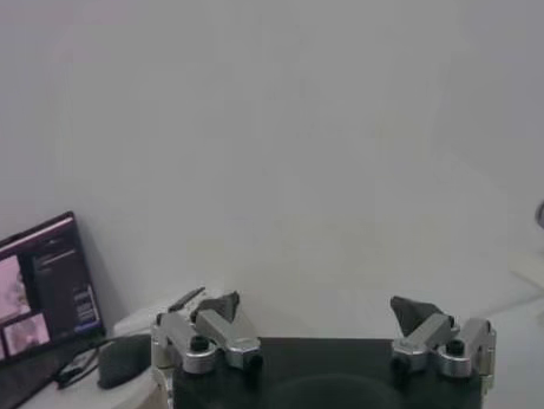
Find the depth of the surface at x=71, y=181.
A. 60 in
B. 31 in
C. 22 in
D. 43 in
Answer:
B.
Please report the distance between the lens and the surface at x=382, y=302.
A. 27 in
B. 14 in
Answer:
A.
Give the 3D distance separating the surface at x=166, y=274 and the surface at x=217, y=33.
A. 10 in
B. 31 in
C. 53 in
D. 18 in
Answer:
D.
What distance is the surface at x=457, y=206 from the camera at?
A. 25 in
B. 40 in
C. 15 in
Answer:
A.
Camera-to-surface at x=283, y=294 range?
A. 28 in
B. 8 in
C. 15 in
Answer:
A.
